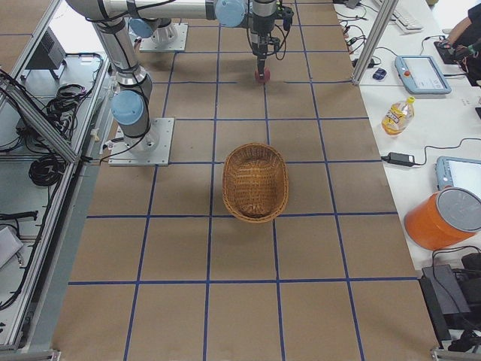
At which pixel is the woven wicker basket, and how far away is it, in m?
(255, 185), 1.106 m
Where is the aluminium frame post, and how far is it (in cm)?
(380, 27), 113.8 cm
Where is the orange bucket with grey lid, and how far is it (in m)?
(443, 219), 0.920 m
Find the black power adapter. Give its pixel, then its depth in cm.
(404, 159), 125.4 cm
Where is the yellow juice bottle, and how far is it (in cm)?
(400, 113), 125.7 cm
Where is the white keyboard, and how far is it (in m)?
(408, 26), 1.713 m
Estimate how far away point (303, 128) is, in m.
1.270
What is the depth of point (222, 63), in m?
1.496
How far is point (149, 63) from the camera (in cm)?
148.5
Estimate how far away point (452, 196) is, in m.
0.954
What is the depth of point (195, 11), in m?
0.711
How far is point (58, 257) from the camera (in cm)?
179.3
